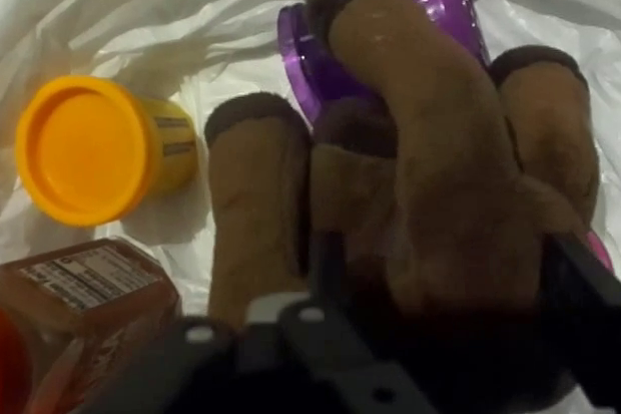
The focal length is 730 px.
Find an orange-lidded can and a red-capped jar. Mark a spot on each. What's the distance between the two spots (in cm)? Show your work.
Orange-lidded can: pixel (83, 151), depth ~ 24.9 cm
Red-capped jar: pixel (77, 338), depth ~ 23.0 cm
Difference in the image plane ~ 5.9 cm
Depth difference = 24.9 - 23.0 = 1.9 cm
Straight-line distance = sqrt(difference in the image plane**2 + depth difference**2) = sqrt(5.9**2 + 1.9**2) = 6.2 cm
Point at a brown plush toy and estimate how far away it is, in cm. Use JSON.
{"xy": [459, 142], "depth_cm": 16.9}
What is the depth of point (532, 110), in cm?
19.9
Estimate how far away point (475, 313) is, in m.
0.16
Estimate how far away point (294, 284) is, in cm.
17.8
